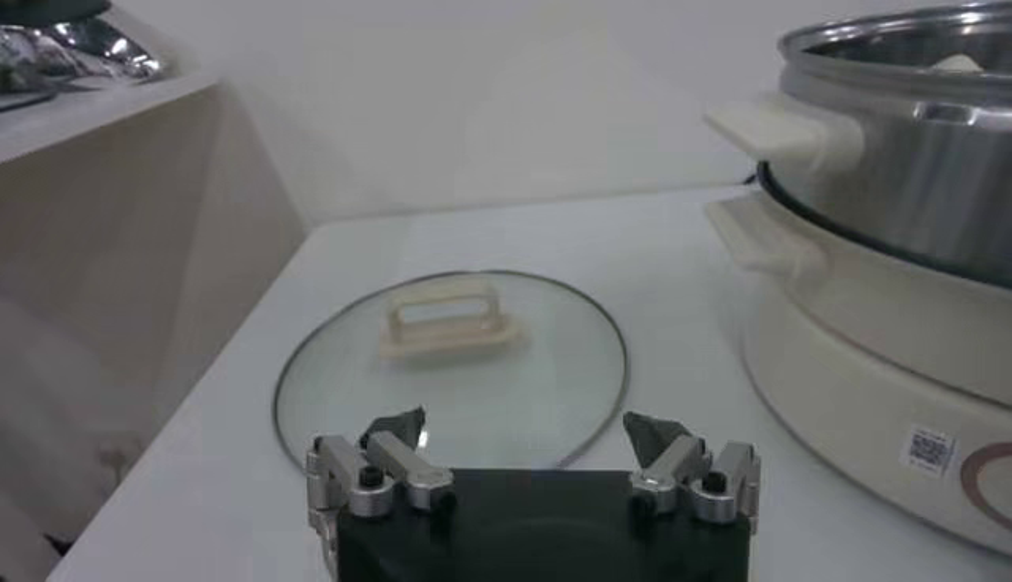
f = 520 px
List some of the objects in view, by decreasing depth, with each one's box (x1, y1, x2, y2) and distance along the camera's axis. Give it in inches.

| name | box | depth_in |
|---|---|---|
| glass lid | [274, 270, 628, 468] | 16.2 |
| white electric cooker | [708, 191, 1012, 554] | 9.7 |
| stainless steel steamer pot | [707, 3, 1012, 288] | 8.2 |

